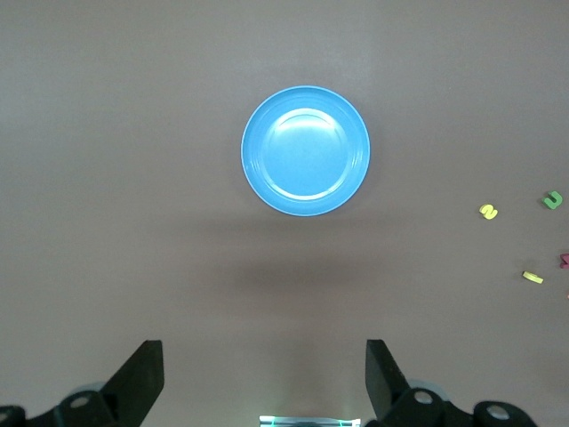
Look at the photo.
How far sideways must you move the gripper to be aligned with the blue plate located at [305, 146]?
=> right 3.8 centimeters
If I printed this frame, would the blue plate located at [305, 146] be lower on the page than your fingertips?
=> no
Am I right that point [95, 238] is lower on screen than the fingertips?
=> no
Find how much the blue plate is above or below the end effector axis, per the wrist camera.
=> up 14.0 centimeters
